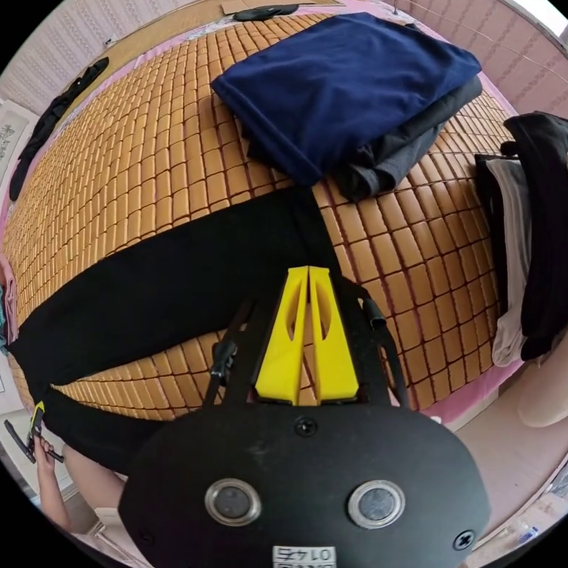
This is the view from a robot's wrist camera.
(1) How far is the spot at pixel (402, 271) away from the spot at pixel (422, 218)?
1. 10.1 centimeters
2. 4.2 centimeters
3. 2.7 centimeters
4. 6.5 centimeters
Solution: 4. 6.5 centimeters
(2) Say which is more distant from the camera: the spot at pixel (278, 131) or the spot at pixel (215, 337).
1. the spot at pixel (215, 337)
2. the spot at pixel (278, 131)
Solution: 1. the spot at pixel (215, 337)
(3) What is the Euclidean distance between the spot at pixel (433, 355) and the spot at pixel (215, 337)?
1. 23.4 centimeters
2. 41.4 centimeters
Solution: 1. 23.4 centimeters
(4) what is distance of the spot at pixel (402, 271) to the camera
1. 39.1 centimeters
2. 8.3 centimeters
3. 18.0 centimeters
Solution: 3. 18.0 centimeters
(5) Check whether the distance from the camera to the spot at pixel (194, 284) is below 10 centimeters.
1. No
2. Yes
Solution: 1. No
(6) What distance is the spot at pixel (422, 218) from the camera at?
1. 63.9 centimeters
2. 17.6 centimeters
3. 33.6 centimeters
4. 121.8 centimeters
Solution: 2. 17.6 centimeters
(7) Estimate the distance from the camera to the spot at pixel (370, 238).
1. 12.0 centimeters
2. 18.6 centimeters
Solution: 2. 18.6 centimeters
